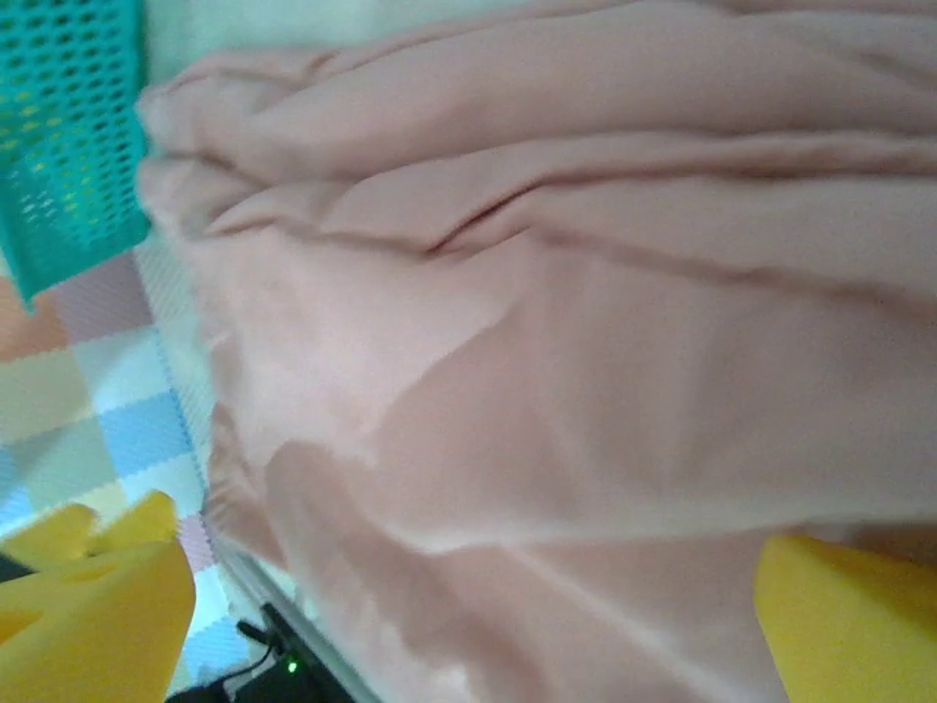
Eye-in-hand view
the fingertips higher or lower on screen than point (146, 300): lower
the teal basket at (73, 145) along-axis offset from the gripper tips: 32.7 cm
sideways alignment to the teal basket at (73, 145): left by 25.8 cm
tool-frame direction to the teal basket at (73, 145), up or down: up
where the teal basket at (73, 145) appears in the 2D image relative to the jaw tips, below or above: above
